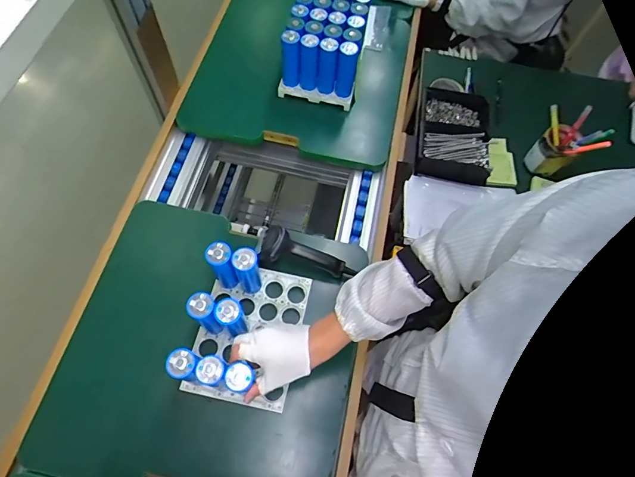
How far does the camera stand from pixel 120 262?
79.3 cm

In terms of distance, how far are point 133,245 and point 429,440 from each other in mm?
647

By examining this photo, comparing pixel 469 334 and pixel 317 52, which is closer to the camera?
pixel 469 334

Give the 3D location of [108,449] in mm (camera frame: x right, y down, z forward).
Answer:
(-347, 350, 663)

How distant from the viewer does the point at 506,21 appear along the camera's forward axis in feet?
3.367

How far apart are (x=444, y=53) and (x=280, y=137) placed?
0.532 m

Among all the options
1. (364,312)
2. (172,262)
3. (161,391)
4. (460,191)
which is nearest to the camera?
(364,312)

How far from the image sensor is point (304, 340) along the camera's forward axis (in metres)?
0.579

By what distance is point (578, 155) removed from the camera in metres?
0.839

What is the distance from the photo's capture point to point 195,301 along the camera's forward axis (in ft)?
1.961

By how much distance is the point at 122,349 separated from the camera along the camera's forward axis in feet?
2.454

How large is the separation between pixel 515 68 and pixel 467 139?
1.029 ft

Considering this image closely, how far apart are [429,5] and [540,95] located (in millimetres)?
398

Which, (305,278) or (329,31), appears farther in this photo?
(329,31)

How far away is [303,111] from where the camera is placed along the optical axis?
38.08 inches

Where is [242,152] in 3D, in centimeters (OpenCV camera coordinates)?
(-20.0, -22.8, 105.7)

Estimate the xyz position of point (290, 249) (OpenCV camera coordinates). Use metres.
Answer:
(-0.050, 0.021, 0.746)

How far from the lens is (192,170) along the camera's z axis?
3.164 feet

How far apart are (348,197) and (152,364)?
0.577 meters

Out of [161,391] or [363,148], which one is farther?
[363,148]

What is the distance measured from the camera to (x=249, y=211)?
1.410 metres

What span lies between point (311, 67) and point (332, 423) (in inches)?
29.27

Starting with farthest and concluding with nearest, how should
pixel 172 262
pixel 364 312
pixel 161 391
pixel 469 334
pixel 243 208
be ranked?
1. pixel 243 208
2. pixel 172 262
3. pixel 161 391
4. pixel 364 312
5. pixel 469 334
